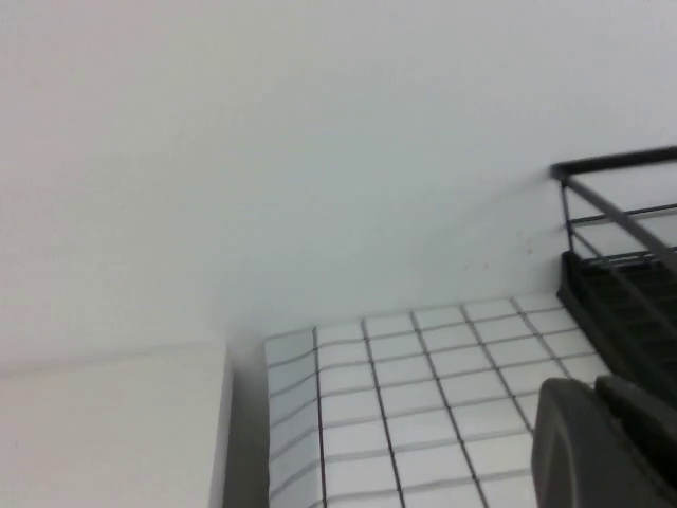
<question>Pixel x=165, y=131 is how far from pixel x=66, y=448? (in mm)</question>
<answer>around 244 mm</answer>
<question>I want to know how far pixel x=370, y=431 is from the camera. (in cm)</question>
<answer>around 44.3 cm</answer>
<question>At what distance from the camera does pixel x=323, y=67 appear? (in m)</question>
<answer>around 0.476 m</answer>
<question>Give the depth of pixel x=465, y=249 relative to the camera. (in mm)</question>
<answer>around 560 mm</answer>
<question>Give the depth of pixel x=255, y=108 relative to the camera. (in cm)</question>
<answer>around 48.5 cm</answer>
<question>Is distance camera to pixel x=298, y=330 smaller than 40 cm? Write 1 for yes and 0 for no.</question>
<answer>0</answer>
